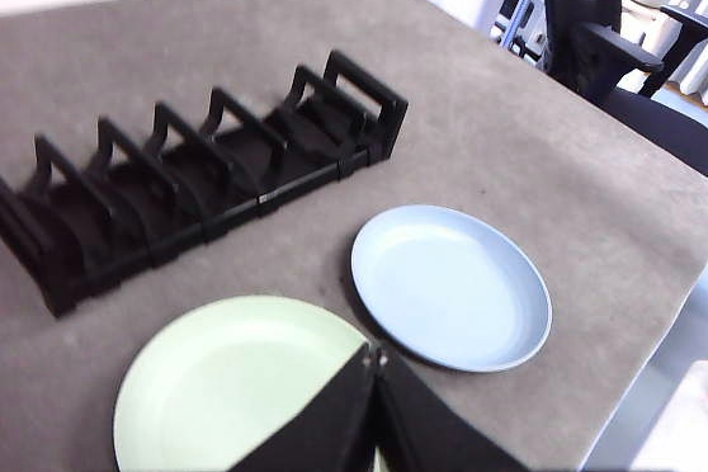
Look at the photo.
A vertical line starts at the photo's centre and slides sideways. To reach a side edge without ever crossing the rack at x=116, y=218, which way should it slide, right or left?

right

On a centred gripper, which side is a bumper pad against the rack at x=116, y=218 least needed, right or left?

right

